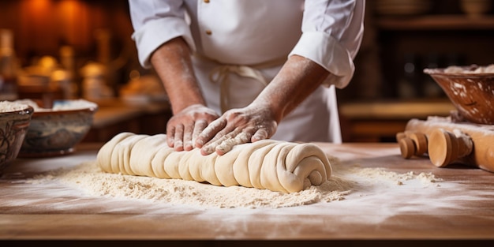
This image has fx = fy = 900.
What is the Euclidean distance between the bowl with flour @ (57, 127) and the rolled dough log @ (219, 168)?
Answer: 55 cm.
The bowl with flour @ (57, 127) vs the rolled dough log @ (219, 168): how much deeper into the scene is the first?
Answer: 36 cm.
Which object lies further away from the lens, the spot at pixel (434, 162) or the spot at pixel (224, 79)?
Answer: The spot at pixel (224, 79).
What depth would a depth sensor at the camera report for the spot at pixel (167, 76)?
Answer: 224 cm.
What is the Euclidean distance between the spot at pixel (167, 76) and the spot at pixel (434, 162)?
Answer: 69 cm.
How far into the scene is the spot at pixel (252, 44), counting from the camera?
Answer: 237 cm.
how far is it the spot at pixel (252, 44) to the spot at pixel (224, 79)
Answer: 13 cm.
